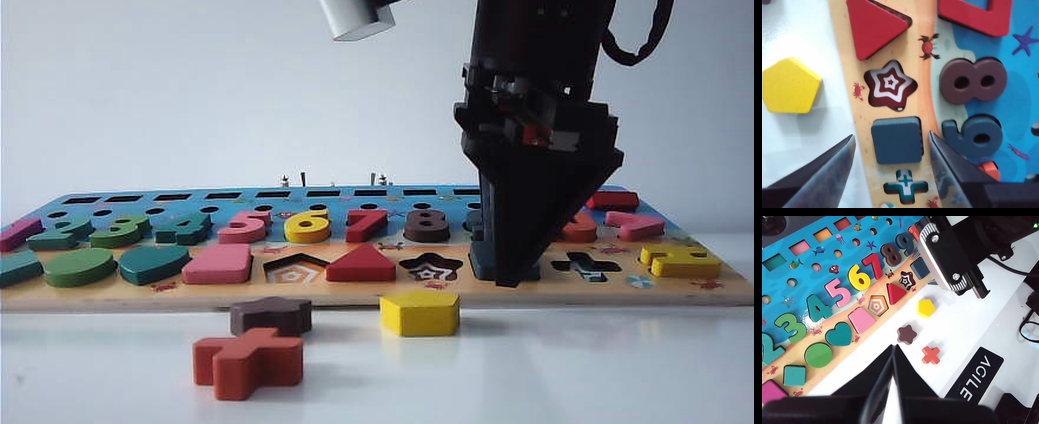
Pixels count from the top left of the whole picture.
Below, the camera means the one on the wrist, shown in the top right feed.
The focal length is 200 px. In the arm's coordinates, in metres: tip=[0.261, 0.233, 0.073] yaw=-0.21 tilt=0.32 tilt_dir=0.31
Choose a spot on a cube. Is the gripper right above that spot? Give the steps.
Cube: at (897, 140)
Spot straight below the gripper: (891, 138)
Error right in the image ≈ 0.004 m
Error up in the image ≈ 0.001 m
Image right, in the arm's axes = (cos(yaw), sin(yaw)) = (cos(-0.21), sin(-0.21)) = (0.978, -0.208)
Image up, in the arm's axes = (-sin(yaw), cos(yaw)) = (0.208, 0.978)
Move = error right × image right + error up × image up = 0.004 × (0.978, -0.208) + 0.001 × (0.208, 0.978) = (0.004, 0.000) m
Goal = tip + move = (0.261, 0.233) + (0.004, 0.000) = (0.265, 0.233) m
Distance to move = √(0.004² + 0.000²) = 0.004 m
Lined up (within 0.02 m)? 0.004 < 0.02, so yes
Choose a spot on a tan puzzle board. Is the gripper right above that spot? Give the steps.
Tan puzzle board: at (859, 112)
Spot straight below the gripper: (891, 138)
Error right in the image ≈ -0.021 m
Error up in the image ≈ 0.016 m
Image right, in the arm's axes = (cos(yaw), sin(yaw)) = (cos(-0.21), sin(-0.21)) = (0.978, -0.208)
Image up, in the arm's axes = (-sin(yaw), cos(yaw)) = (0.208, 0.978)
Move = error right × image right + error up × image up = -0.021 × (0.978, -0.208) + 0.016 × (0.208, 0.978) = (-0.017, 0.020) m
Goal = tip + move = (0.261, 0.233) + (-0.017, 0.020) = (0.244, 0.253) m
Distance to move = √((-0.017)² + 0.020²) = 0.026 m
Lined up (within 0.02 m)? 0.026 ≥ 0.02, so no
